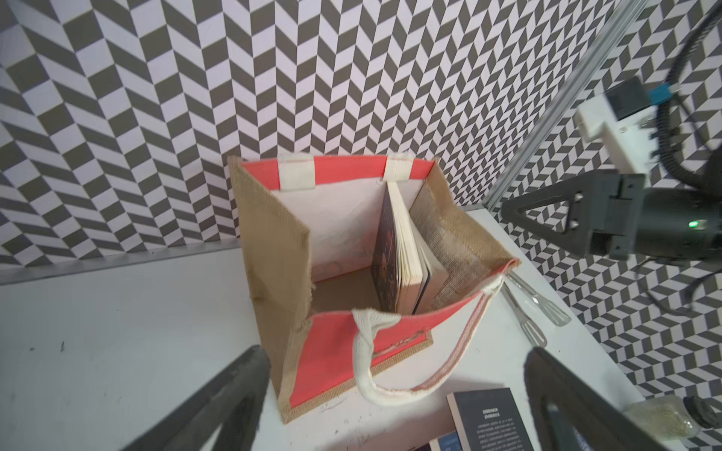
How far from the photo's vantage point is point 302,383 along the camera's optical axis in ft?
0.96

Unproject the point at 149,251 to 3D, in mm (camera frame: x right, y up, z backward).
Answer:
(-369, -38, -423)

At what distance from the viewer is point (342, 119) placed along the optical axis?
1.360ft

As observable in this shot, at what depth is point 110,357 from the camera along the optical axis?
32.4 cm

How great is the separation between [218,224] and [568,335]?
2.488ft

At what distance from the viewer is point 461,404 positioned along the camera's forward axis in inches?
14.64

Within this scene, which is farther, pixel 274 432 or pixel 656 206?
pixel 274 432

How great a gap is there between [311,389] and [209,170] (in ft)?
1.07

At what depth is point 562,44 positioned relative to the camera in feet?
1.63

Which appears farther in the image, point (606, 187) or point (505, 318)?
point (505, 318)

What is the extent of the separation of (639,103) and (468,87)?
299 millimetres

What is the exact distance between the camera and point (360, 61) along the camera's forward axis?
14.26 inches

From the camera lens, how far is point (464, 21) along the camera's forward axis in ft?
1.25

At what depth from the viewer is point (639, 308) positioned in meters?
0.56

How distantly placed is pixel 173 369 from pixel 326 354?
23.6 centimetres

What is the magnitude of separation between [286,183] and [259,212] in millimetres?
73

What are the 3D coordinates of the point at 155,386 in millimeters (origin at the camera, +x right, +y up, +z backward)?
(-271, -189, -319)

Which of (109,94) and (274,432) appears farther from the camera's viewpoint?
(274,432)

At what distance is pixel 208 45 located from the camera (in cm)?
28.2

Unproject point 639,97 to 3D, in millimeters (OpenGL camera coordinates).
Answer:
(238, 108, -221)

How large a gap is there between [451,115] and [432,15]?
18.5 centimetres

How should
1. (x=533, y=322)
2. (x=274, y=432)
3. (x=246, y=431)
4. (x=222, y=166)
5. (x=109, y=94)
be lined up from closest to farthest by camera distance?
1. (x=246, y=431)
2. (x=109, y=94)
3. (x=274, y=432)
4. (x=222, y=166)
5. (x=533, y=322)

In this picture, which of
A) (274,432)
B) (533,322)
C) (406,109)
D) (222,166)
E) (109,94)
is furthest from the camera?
(533,322)
